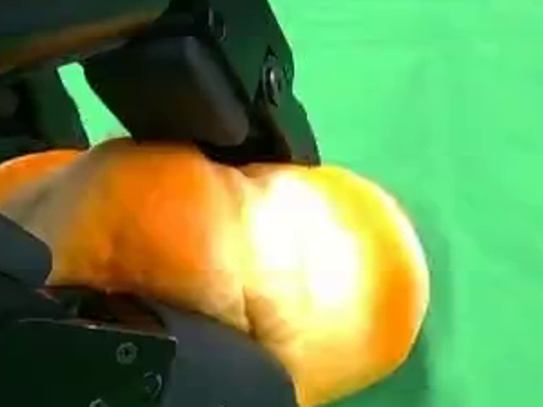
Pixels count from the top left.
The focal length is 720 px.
How far is the surface at [464, 135] from me, looking through this camera?
A) 0.39 m
B) 0.85 m
C) 0.27 m
D) 0.58 m
C
How far is the surface at [413, 171] from me, looking through this camera?
A) 0.40 m
B) 0.24 m
C) 0.15 m
D) 0.09 m
B
How far is the surface at [509, 318] from me, looking through this camera?
A) 0.02 m
B) 0.18 m
C) 0.05 m
D) 0.09 m
B
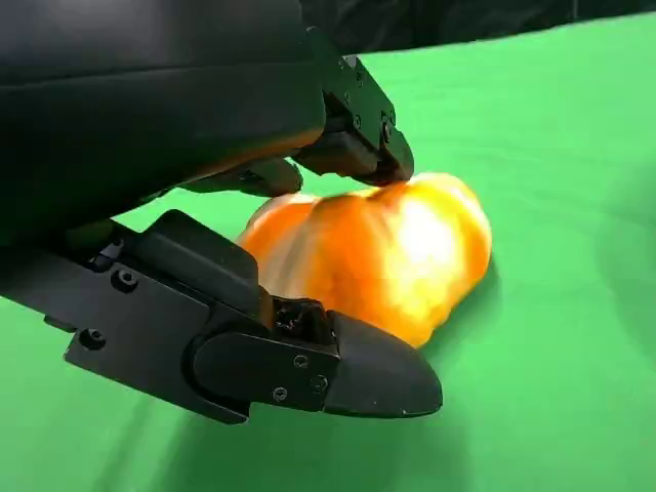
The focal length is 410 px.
How far is the surface at [96, 424] from me, looking through this camera?
A) 0.79 m
B) 0.27 m
C) 0.46 m
D) 0.16 m
D
How far is the surface at [382, 78] from me, looking through this camera?
A) 0.20 m
B) 0.37 m
C) 0.68 m
B
How far is the surface at [85, 441] from me, looking through this camera?
A) 0.10 m
B) 0.22 m
C) 0.15 m
D) 0.07 m
C
